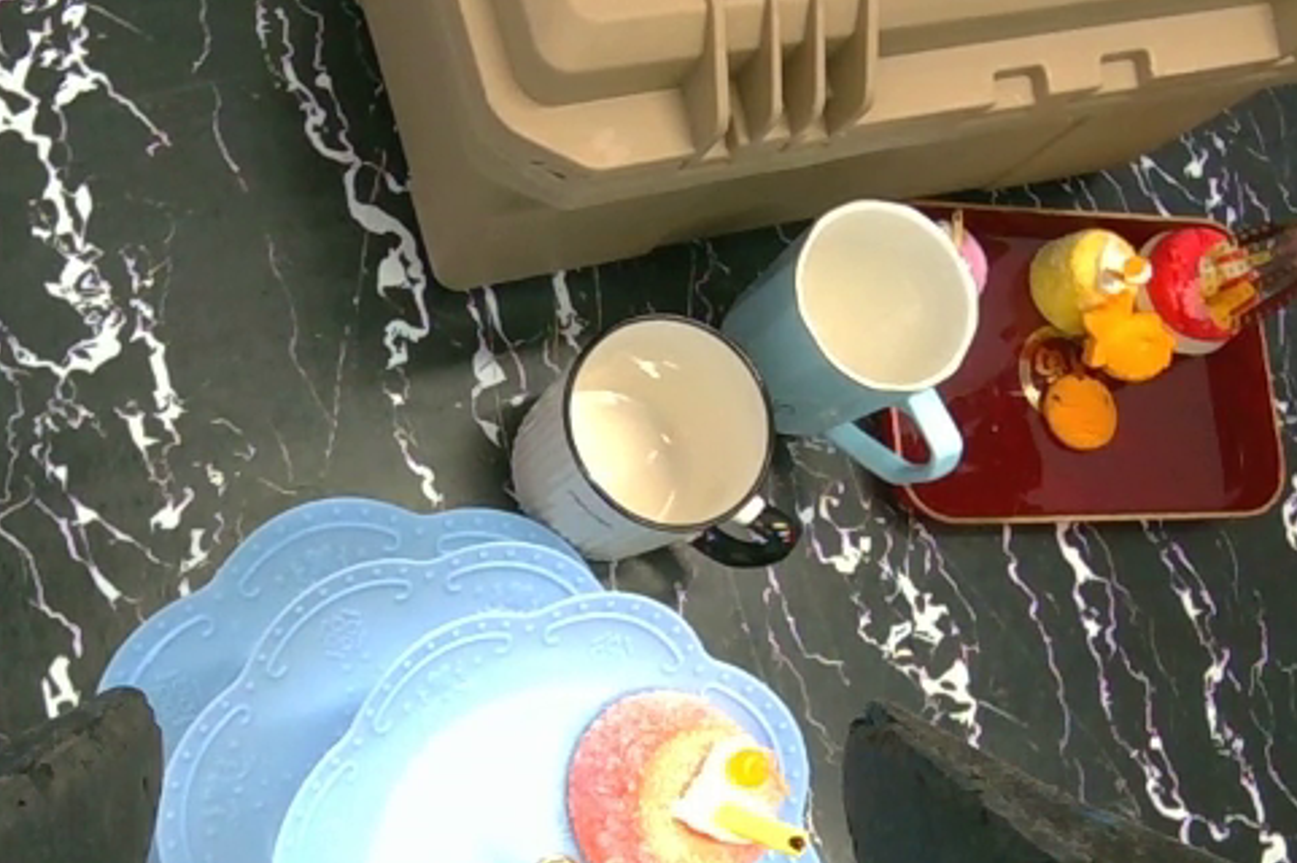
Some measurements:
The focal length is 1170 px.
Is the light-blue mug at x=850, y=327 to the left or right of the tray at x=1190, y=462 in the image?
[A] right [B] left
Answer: B
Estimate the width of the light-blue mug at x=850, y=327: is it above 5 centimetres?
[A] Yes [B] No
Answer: A
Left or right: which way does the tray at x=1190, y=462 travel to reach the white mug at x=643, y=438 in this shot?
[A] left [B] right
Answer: A
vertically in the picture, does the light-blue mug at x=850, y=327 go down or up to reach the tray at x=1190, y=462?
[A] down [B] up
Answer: A
